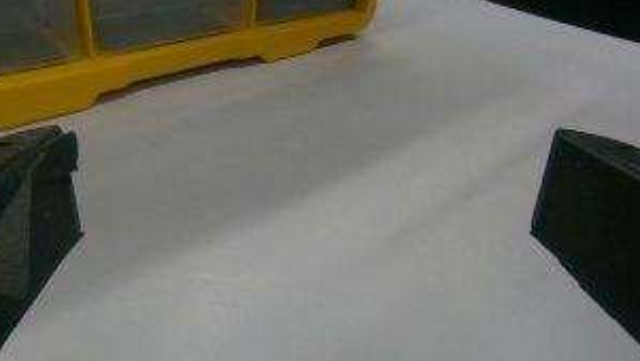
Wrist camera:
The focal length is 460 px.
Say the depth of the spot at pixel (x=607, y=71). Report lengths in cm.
roughly 43.9 centimeters
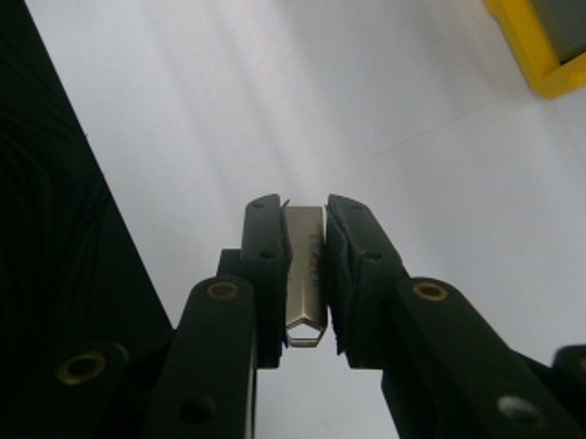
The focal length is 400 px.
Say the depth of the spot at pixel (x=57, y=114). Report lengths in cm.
roughly 42.6 centimeters
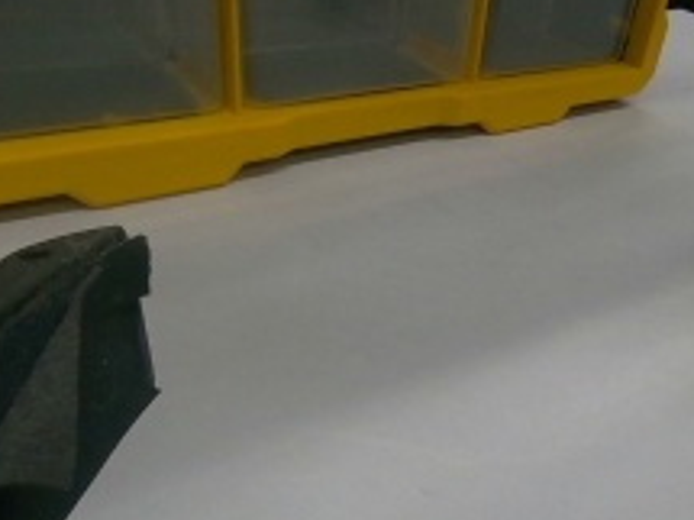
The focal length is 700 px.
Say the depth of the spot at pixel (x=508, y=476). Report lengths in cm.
roughly 17.3 centimeters
